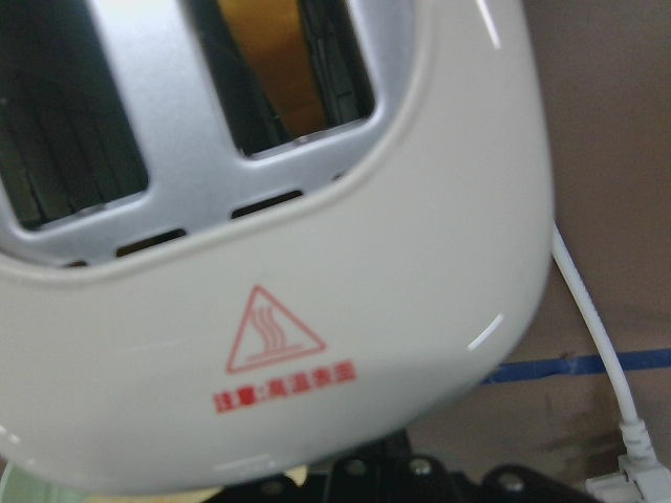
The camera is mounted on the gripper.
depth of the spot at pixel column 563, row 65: 0.23 m
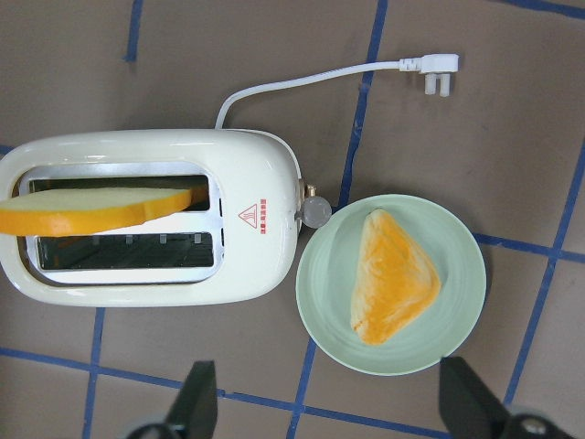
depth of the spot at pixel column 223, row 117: 0.43 m
